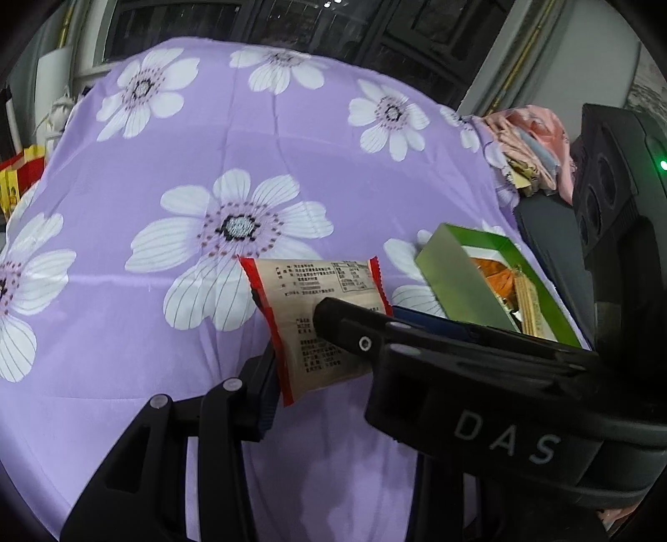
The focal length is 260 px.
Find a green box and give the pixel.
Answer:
(495, 287)

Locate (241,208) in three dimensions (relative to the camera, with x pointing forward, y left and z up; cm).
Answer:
(28.6, 11.1, 7.7)

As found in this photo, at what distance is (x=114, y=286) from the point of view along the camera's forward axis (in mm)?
161

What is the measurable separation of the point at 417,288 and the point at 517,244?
0.48m

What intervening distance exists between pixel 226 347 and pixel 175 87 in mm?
505

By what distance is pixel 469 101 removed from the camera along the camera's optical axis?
3.496 ft

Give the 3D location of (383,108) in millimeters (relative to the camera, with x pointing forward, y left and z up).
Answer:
(511, -117, 392)

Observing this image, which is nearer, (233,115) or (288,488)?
(288,488)

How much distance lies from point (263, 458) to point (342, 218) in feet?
0.96

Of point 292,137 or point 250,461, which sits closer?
point 250,461

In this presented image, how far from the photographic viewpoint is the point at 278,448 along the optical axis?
13.7cm

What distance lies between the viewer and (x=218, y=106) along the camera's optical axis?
38.0 centimetres

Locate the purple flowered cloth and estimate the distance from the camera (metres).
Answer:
(249, 158), 0.367 metres

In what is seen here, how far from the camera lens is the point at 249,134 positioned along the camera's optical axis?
1.343 ft

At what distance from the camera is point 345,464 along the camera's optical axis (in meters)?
0.14

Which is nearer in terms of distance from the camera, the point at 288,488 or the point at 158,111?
the point at 288,488

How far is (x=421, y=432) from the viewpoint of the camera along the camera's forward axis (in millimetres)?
36

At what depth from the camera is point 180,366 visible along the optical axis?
0.494 feet

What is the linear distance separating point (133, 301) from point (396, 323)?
0.20 meters
